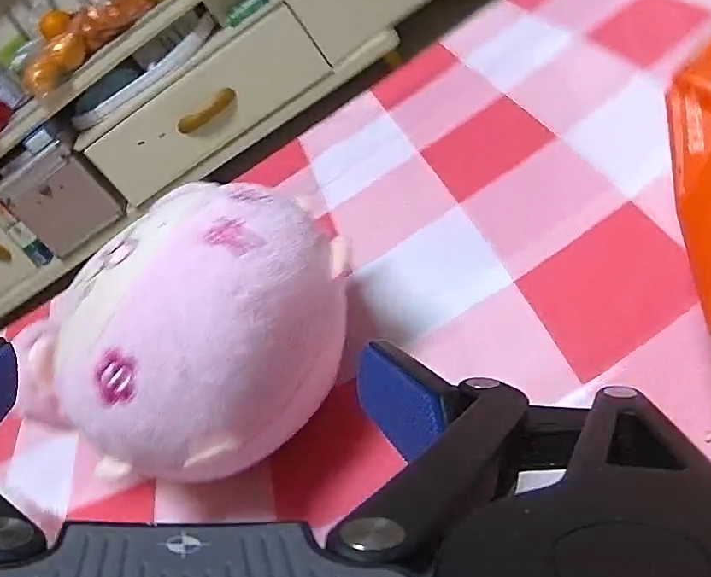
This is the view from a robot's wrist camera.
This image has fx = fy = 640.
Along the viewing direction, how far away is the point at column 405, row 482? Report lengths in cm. 8.0 cm
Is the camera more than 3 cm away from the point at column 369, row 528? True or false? True
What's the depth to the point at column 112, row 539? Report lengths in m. 0.062 m
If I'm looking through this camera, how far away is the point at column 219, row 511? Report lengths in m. 0.255 m
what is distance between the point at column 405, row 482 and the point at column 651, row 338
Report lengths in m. 0.166 m
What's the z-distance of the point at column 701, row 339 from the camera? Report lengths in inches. 7.9 in
